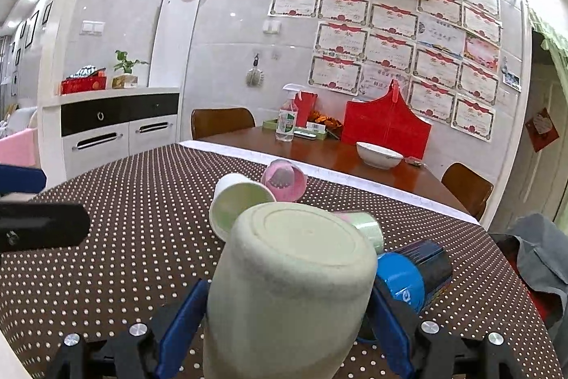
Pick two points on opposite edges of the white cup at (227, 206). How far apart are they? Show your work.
Physical size ≈ 6.5 cm
Endpoints: (210, 221), (257, 182)
Size in the image = √((257 − 210)² + (221 − 182)²) = 61 px
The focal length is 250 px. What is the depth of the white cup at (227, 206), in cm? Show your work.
Depth = focal length × physical size / size in the image = 250 × 6.5 / 61 = 26.6 cm
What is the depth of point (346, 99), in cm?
122.5
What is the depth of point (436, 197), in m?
0.60
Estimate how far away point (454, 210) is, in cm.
51.6
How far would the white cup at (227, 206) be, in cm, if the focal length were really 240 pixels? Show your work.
Depth = focal length × physical size / size in the image = 240 × 6.5 / 61 = 25.6 cm
